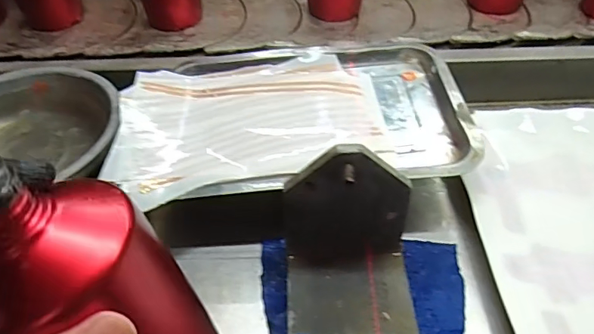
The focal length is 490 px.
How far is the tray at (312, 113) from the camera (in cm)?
48.6
